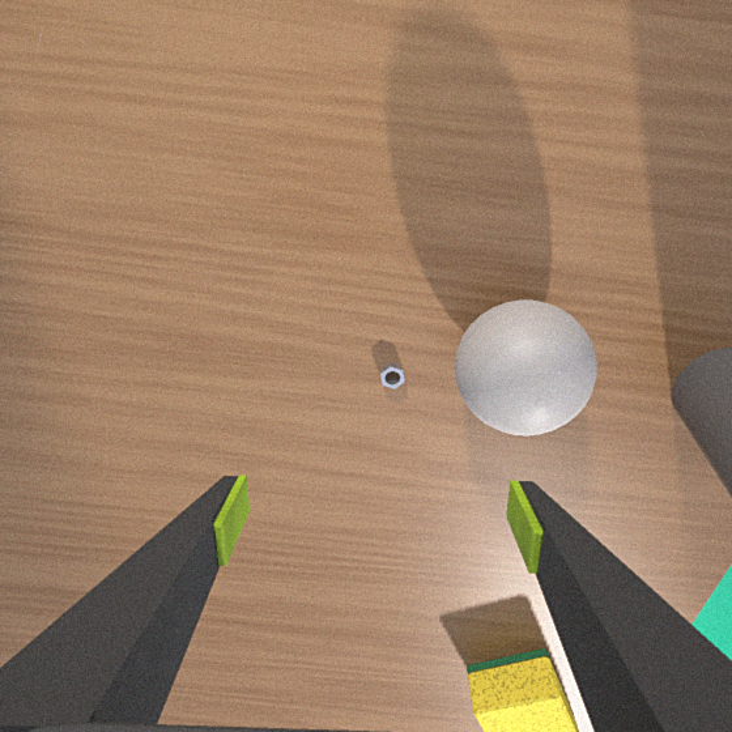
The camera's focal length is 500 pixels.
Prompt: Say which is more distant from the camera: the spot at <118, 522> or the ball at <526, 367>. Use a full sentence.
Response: Between the spot at <118, 522> and the ball at <526, 367>, the one lying at greater depth is the spot at <118, 522>.

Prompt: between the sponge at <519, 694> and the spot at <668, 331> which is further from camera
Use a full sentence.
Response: Of the sponge at <519, 694> and the spot at <668, 331>, the camera is farther from the sponge at <519, 694>.

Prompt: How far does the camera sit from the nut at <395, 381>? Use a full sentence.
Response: The camera is separated from the nut at <395, 381> by 29.0 centimetres.

